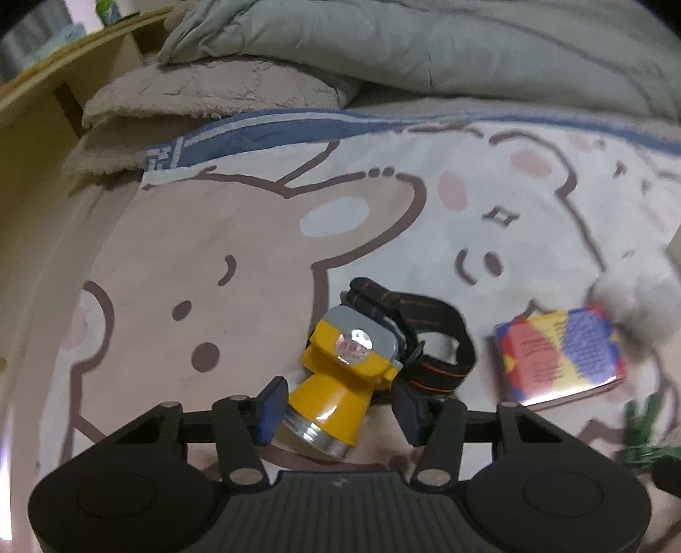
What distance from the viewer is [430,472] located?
0.06m

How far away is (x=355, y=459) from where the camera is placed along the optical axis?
0.591 feet

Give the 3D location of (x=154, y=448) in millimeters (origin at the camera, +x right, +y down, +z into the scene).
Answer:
(-48, 35, 66)

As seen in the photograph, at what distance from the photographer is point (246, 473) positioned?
0.204 ft

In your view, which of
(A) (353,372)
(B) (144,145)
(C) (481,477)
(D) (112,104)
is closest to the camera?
(C) (481,477)

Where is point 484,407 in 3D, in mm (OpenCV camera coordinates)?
(91, 61, 182)

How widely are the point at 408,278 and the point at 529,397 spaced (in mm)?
126

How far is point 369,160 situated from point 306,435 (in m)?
0.28

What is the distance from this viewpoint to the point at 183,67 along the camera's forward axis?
12.27 inches

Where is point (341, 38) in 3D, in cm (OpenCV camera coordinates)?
(0.2, -39.0, 32.8)

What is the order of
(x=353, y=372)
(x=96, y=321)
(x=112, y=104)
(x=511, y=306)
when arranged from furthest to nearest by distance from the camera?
1. (x=112, y=104)
2. (x=96, y=321)
3. (x=511, y=306)
4. (x=353, y=372)

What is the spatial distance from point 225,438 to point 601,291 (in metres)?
0.25

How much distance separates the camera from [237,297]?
0.825 feet

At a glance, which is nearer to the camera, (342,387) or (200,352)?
(342,387)

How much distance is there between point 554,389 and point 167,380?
266 millimetres

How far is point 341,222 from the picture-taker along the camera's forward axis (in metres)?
0.28

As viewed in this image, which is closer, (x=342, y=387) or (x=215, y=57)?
(x=342, y=387)

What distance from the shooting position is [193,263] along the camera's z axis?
0.28 meters

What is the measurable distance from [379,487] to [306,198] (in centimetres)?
29.0

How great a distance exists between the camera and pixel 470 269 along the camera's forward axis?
0.23 meters

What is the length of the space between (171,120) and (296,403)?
0.44 m

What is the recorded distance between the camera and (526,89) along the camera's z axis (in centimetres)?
37.1

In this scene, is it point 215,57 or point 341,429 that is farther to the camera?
point 215,57
